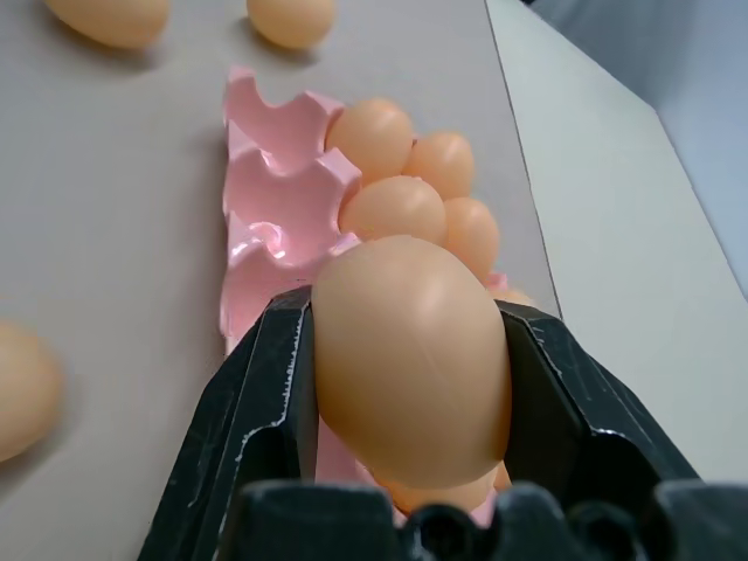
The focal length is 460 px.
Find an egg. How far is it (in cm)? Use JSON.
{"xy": [411, 359], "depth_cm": 7.6}
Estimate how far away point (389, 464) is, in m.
0.08
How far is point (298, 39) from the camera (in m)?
0.26
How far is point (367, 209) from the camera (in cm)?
18.5
